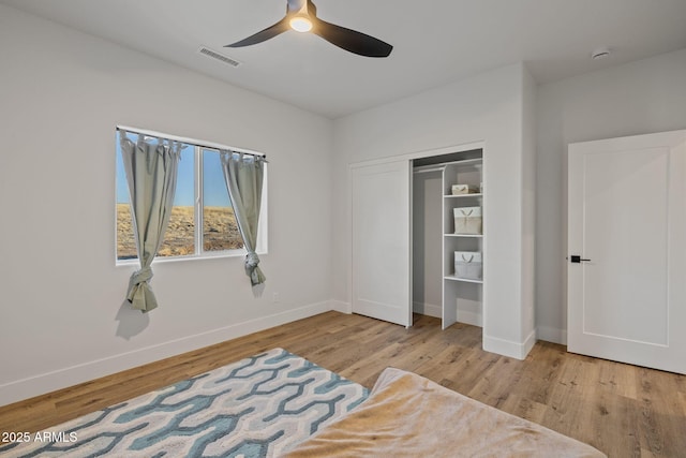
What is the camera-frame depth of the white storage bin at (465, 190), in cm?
367.2
